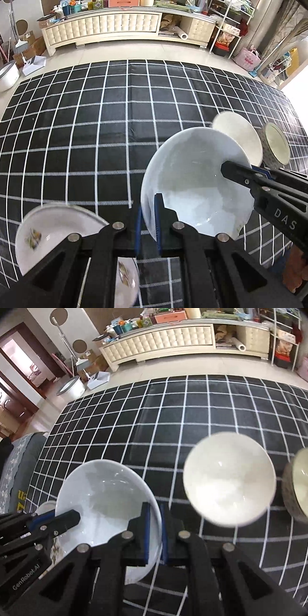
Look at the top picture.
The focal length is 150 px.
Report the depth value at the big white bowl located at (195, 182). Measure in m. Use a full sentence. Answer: The camera is separated from the big white bowl located at (195, 182) by 0.155 m.
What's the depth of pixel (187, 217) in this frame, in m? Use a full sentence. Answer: The z-distance from the camera to pixel (187, 217) is 0.145 m.
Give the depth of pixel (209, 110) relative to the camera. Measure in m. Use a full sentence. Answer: In camera coordinates, pixel (209, 110) has a depth of 0.297 m.
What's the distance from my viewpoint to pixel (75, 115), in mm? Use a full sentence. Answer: Along the camera's viewing axis, pixel (75, 115) is 245 mm out.
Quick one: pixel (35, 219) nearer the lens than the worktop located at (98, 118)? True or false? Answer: True
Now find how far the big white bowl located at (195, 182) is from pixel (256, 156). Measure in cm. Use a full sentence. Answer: The 3D distance between pixel (256, 156) and the big white bowl located at (195, 182) comes to 14.9 cm.
